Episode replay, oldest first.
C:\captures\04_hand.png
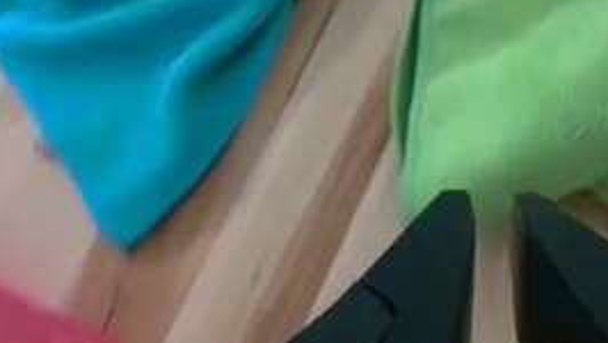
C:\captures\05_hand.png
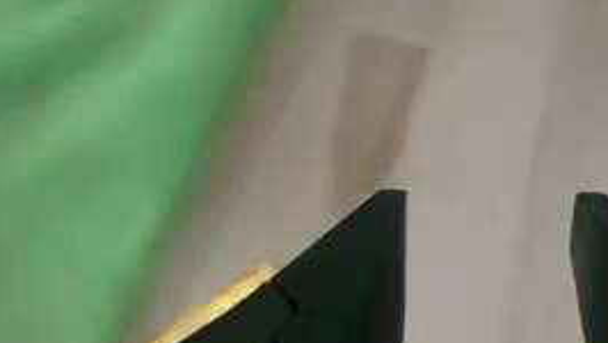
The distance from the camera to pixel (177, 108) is 0.303 m.
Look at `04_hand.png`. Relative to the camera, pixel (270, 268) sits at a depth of 0.285 m.
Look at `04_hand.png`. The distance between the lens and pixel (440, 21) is 0.280 m.
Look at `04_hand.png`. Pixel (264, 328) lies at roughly 0.280 m from the camera.
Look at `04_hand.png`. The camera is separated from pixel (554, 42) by 0.238 m.
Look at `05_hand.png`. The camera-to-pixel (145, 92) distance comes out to 0.302 m.
